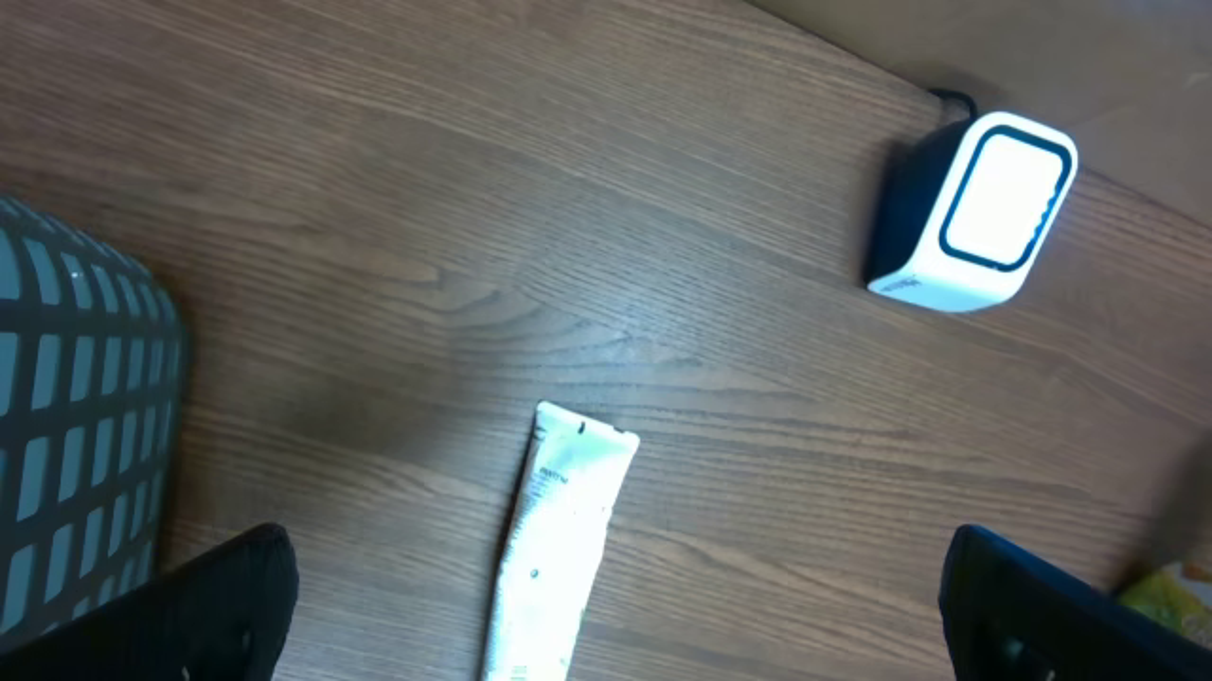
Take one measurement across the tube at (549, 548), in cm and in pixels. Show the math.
Physical size ≈ 5.9 cm
Edges: (508, 539), (598, 560)
Size in pixels = √((598 − 508)² + (560 − 539)²) = 92 px
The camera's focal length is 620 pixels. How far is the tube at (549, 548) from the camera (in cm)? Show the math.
Depth = focal length × physical size ÷ size in pixels = 620 × 5.9 ÷ 92 = 39.8 cm
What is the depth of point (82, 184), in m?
0.343
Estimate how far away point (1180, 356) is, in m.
0.528
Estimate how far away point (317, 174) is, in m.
0.371
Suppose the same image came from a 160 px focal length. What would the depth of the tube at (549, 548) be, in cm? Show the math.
Depth = focal length × physical size ÷ size in pixels = 160 × 5.9 ÷ 92 = 10.3 cm
